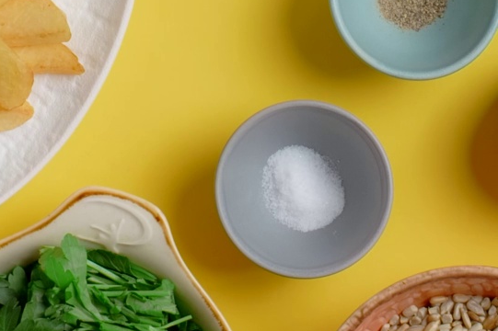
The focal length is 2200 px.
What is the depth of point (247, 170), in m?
0.93
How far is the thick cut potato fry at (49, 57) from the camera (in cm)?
90.7
